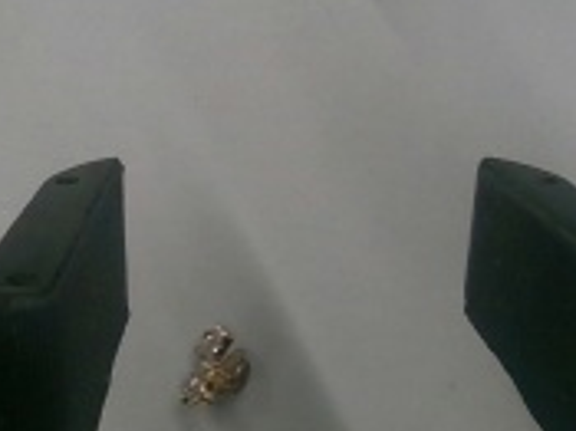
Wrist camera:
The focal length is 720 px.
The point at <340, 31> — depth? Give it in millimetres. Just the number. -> 178
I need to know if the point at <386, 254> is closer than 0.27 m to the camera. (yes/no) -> Yes
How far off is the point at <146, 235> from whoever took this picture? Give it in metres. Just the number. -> 0.156
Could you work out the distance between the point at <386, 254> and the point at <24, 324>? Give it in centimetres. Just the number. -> 10.4
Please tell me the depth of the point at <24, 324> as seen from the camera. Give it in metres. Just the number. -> 0.068
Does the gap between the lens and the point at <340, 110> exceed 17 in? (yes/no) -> No
